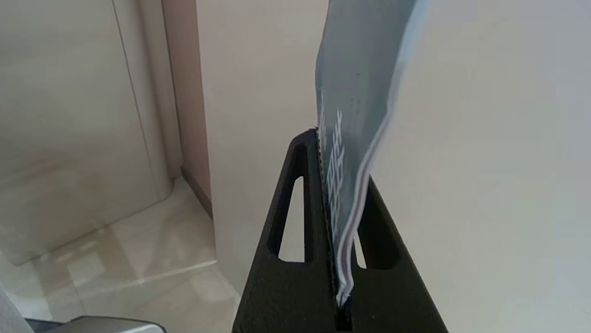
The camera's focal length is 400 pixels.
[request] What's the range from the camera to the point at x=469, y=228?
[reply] 28.6 cm
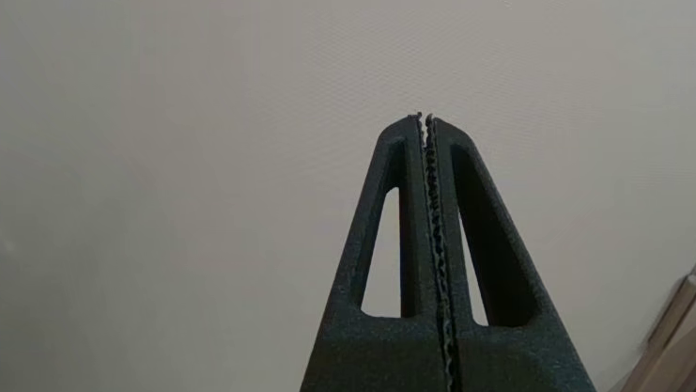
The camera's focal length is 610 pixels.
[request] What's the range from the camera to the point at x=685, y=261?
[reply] 58.2 cm
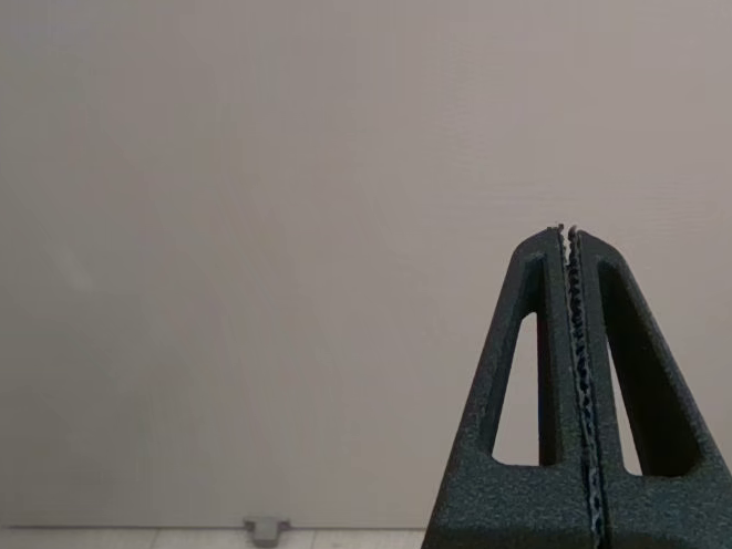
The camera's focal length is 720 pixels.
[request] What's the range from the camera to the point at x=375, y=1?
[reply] 46.9 cm
